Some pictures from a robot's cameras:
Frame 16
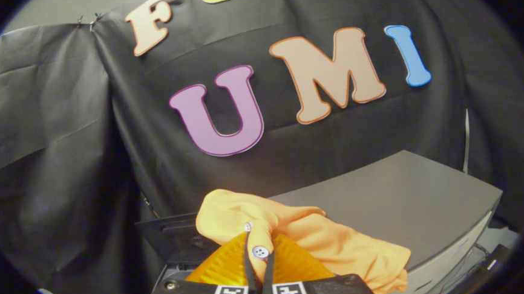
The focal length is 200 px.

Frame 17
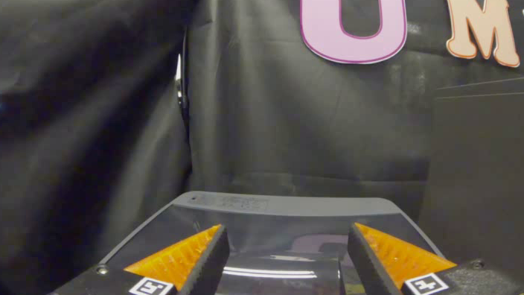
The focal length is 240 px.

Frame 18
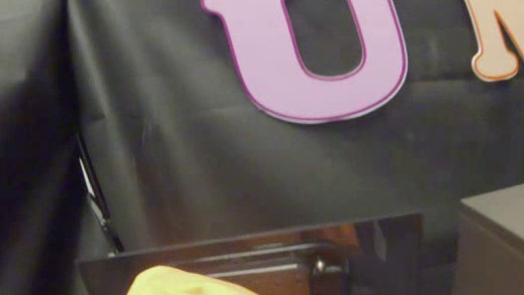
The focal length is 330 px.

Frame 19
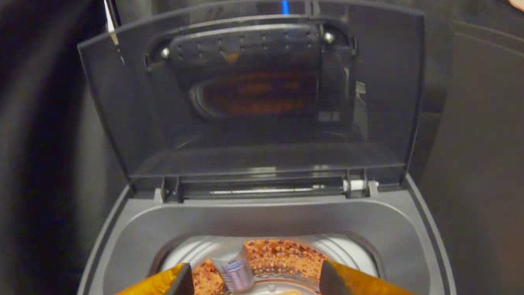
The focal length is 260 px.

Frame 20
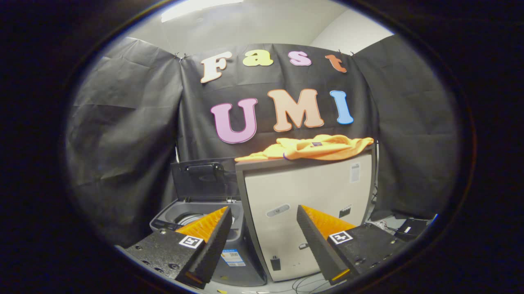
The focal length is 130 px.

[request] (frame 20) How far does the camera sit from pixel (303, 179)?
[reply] about 0.28 m
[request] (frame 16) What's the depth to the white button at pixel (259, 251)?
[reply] about 0.10 m
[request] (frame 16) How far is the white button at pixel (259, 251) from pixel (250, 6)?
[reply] about 0.74 m
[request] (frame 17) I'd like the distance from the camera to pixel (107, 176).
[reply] about 0.37 m
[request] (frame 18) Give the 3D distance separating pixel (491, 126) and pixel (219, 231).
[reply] about 0.52 m
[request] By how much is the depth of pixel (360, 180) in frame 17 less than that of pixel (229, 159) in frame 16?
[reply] 0.10 m
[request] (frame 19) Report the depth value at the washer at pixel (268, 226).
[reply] about 0.30 m
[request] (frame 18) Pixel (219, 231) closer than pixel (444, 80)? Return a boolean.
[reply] false
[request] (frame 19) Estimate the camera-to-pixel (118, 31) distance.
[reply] about 0.20 m
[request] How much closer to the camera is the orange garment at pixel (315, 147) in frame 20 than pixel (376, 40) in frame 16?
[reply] 0.24 m
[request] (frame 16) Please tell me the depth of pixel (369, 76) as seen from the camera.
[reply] about 0.54 m
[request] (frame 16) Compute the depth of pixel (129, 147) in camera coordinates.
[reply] about 0.58 m
